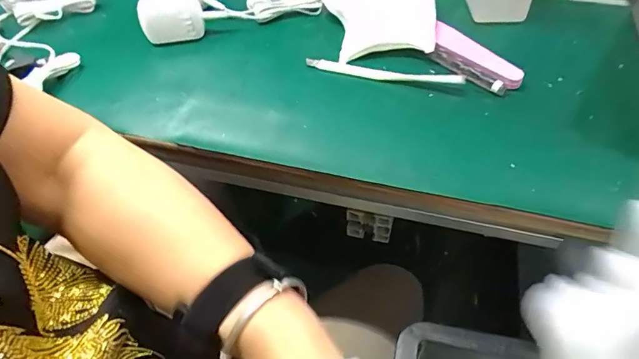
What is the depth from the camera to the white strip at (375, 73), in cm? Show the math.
Edges: (305, 64), (465, 82)
Actual size across the view ≈ 14.8 cm
Size in the image = √((465 − 305)² + (82 − 64)²) = 161 px
Focal length ≈ 420 px
Distance = focal length × actual size / size in the image = 420 × 14.8 / 161 = 38.6 cm
